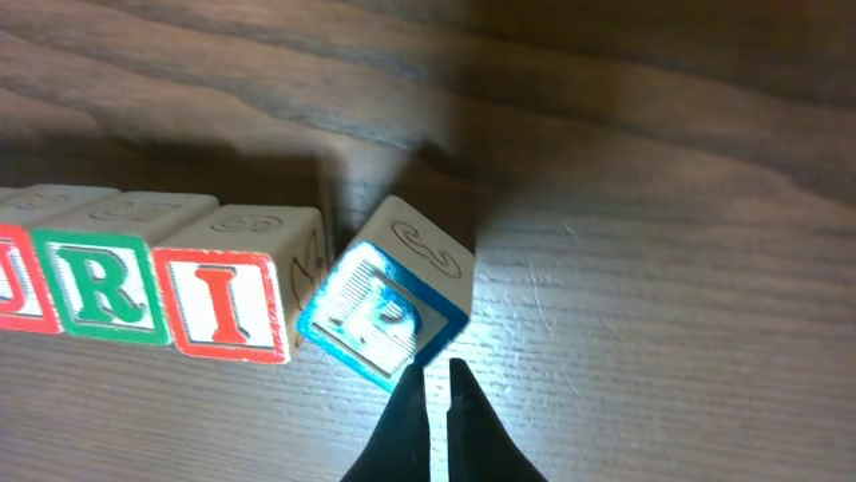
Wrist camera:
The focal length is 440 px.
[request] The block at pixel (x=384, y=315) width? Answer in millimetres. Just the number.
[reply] 30
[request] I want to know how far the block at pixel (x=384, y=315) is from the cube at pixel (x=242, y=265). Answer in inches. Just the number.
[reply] 1.3
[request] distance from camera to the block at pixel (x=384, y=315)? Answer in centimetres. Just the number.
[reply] 9.4
